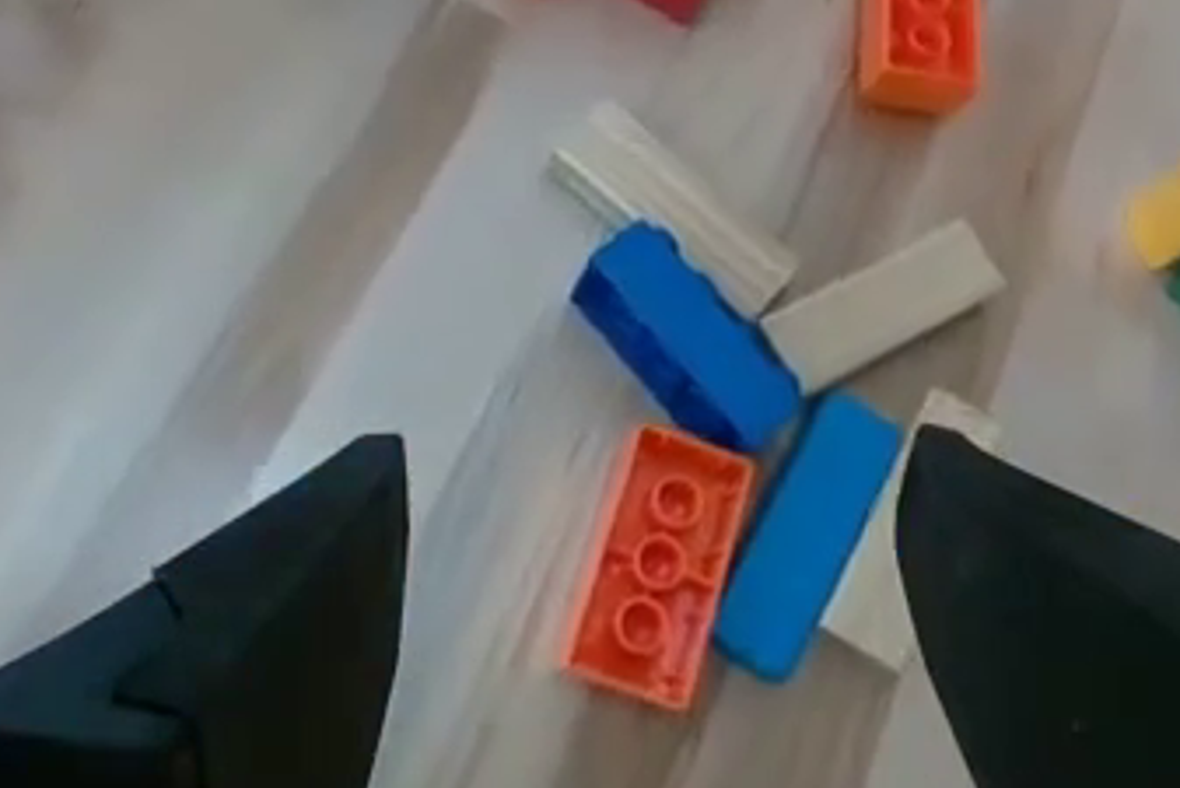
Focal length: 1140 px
Wider than 7cm? I mean the orange block at (677, 513).
No

Can the hand, opened 1cm, get around the blue block at (793, 558)?
No

wondering how long the orange block at (677, 513) is
I'd say 6.5cm.

